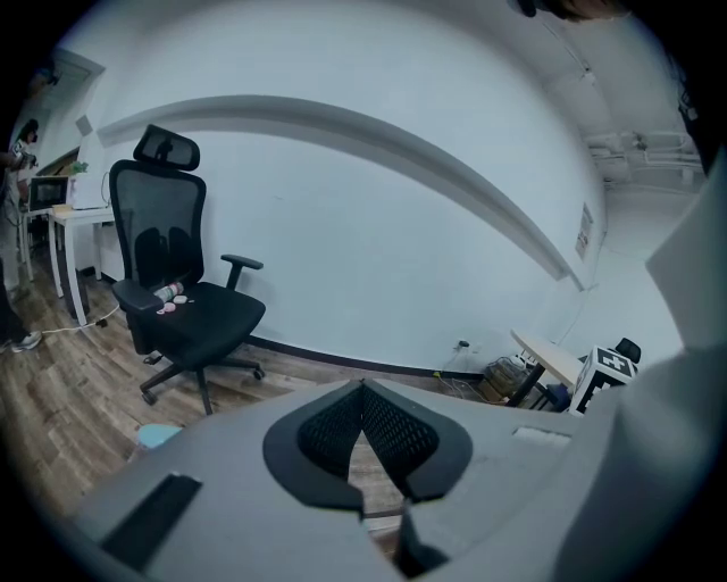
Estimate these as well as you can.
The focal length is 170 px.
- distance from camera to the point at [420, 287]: 1092 millimeters
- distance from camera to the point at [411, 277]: 1064 millimeters
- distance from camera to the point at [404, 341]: 1231 millimeters
